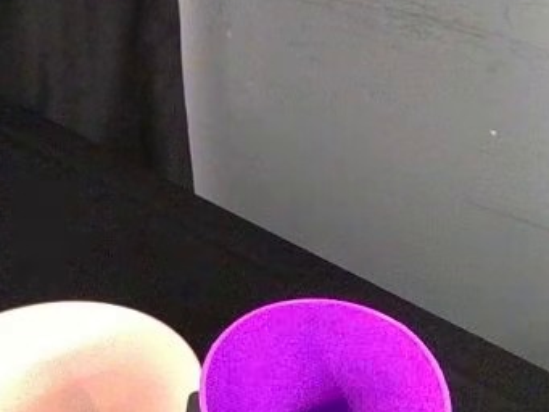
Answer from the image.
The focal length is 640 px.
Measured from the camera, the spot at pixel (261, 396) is 6.4 inches away.
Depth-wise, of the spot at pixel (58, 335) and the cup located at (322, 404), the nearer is the cup located at (322, 404).
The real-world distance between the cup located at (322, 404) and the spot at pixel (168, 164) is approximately 30.7 inches.
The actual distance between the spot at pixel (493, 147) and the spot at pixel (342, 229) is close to 10.2 inches.
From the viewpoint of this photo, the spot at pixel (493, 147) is 27.8 inches away.
